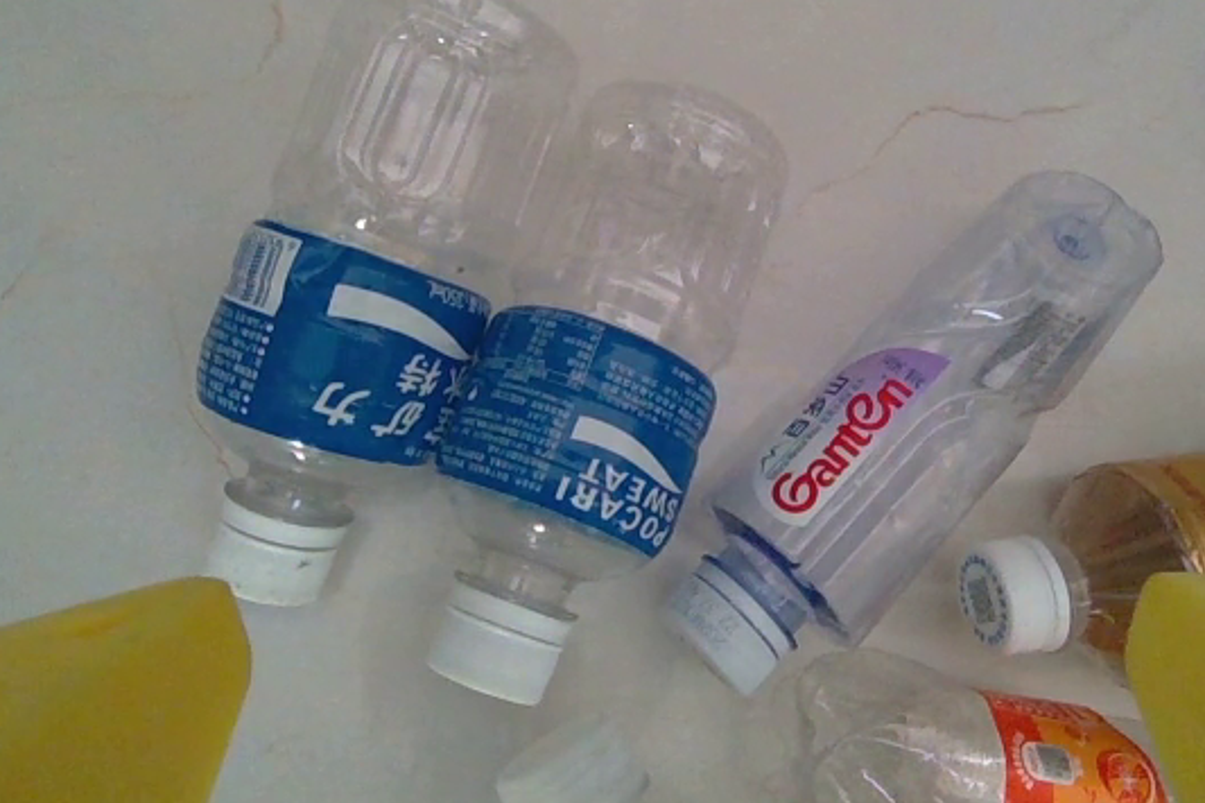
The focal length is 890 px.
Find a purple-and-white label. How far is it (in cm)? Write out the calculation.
Pixel: (869, 394)
Edge pixels: (816, 394), (874, 451)
Apparent span = sqrt((874 - 816)^2 + (451 - 394)^2) = 81 px
Real span ≈ 2.2 cm
Distance from the camera = focal length * real span / apparent span = 890 * 2.2 / 81 = 24.2 cm
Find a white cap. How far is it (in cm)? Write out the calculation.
Pixel: (498, 648)
Edge pixels: (442, 623), (555, 664)
Apparent span = sqrt((555 - 442)^2 + (664 - 623)^2) = 120 px
Real span ≈ 2.8 cm
Distance from the camera = focal length * real span / apparent span = 890 * 2.8 / 120 = 20.8 cm
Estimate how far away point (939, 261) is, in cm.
28.0
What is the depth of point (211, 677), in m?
0.088
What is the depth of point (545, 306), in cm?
22.0
